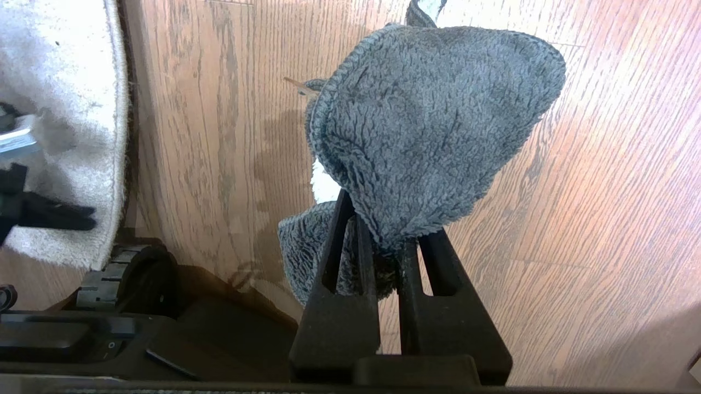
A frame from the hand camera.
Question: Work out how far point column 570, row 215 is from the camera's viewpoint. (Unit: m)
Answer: 0.486 meters

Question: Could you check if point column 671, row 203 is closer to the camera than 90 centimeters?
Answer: yep

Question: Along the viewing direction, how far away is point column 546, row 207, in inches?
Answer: 19.0 inches

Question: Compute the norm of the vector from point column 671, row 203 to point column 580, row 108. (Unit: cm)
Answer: 20.1 centimeters

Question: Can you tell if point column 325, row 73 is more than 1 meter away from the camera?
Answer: nope

